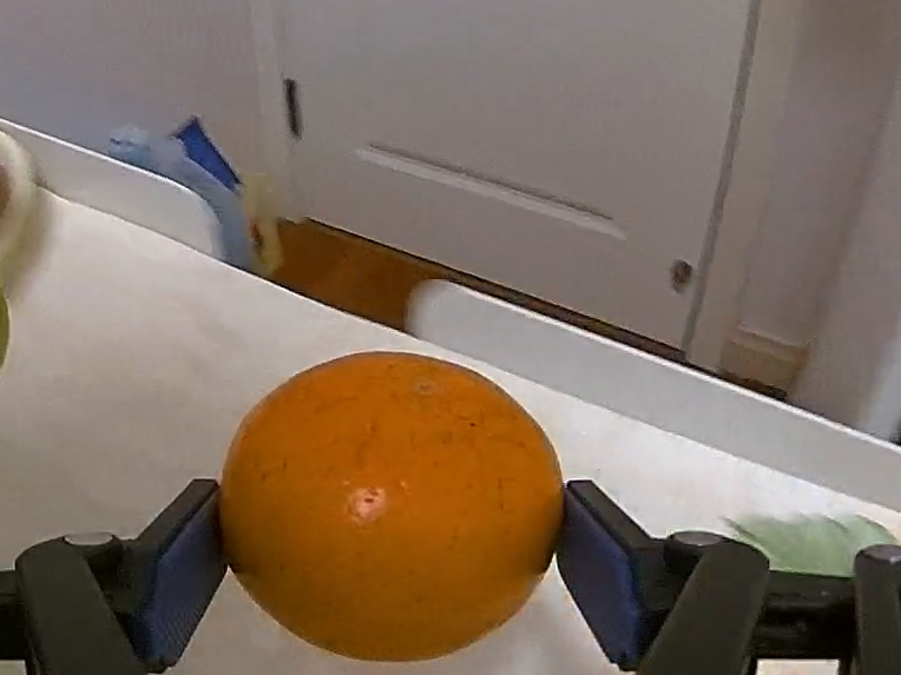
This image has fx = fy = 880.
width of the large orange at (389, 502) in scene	0.05 m.
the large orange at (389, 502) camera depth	0.12 m.
